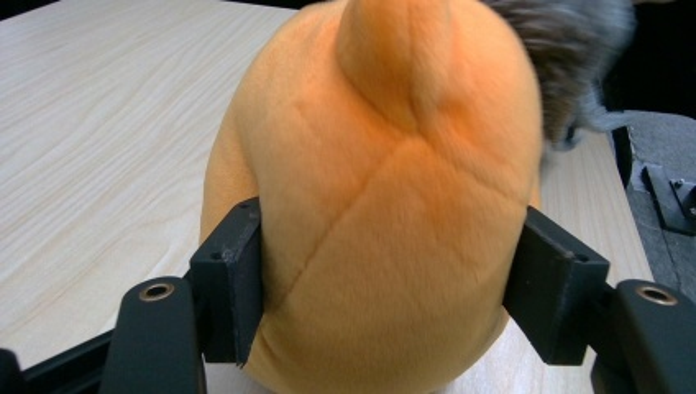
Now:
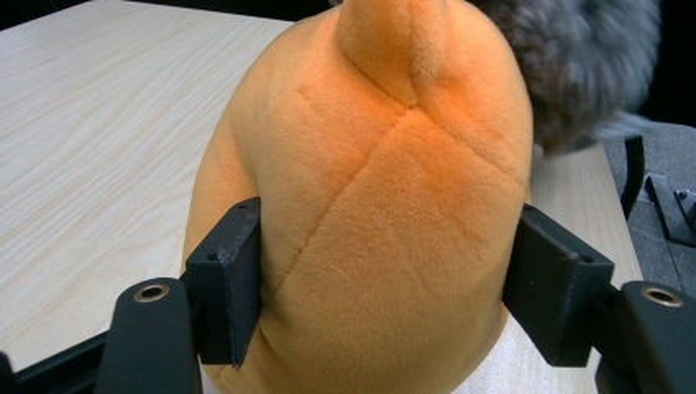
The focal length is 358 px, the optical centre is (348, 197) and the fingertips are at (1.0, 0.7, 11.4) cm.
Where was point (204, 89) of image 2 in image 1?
[213, 74]
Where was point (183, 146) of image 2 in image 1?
[196, 128]
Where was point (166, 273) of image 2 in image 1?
[182, 254]
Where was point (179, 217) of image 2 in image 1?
[197, 194]
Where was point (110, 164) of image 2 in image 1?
[126, 145]
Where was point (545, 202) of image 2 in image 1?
[550, 191]
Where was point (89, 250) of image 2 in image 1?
[111, 226]
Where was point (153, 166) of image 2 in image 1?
[168, 146]
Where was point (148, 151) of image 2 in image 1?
[162, 133]
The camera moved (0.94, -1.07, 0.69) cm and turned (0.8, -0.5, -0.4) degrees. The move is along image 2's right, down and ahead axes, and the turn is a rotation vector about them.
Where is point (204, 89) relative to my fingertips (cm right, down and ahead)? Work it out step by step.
Same point in image 1: (213, 74)
Lens distortion: small
Without the rotation = (213, 74) rotated by (-0.8, 0.5, 0.4) degrees = (218, 79)
Parallax in x = 218 - 204 = 14 px
Pixels from centre = 218 - 348 = -130 px
Depth = (focal length * move right - pixels from centre * move ahead) / parallax = (358 * 0.94 - (-130) * 0.69) / 14 = (336.52 - (-89.7)) / 14 = 426.22 / 14 = 30.4 cm
Right of the camera = (x - centre x) * depth / focal length = (204 - 348) * 30.4 / 358 = -12.2 cm
Down from the camera = (y - centre y) * depth / focal length = (89 - 197) * 30.4 / 358 = -9.2 cm
From the fingertips = (right, down, depth) - fingertips = (-12.2, -9.2, 30.4) - (1.0, 0.7, 11.4) = (-13.2, -9.9, 19.0) cm
Would the fingertips close on that exact spot? no
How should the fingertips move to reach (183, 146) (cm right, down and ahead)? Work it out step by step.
Same point in image 1: (196, 128)
Lens distortion: small
Without the rotation = (196, 128) rotated by (-0.8, 0.5, 0.4) degrees = (201, 132)
Parallax in x = 201 - 183 = 18 px
Pixels from centre = 201 - 348 = -147 px
Depth = (focal length * move right - pixels from centre * move ahead) / parallax = (358 * 0.94 - (-147) * 0.69) / 18 = (336.52 - (-101.43)) / 18 = 437.95 / 18 = 24.3 cm
Right of the camera = (x - centre x) * depth / focal length = (183 - 348) * 24.3 / 358 = -11.2 cm
Down from the camera = (y - centre y) * depth / focal length = (146 - 197) * 24.3 / 358 = -3.5 cm
From the fingertips = (right, down, depth) - fingertips = (-11.2, -3.5, 24.3) - (1.0, 0.7, 11.4) = (-12.2, -4.2, 12.9) cm
Would the fingertips close on that exact spot? no
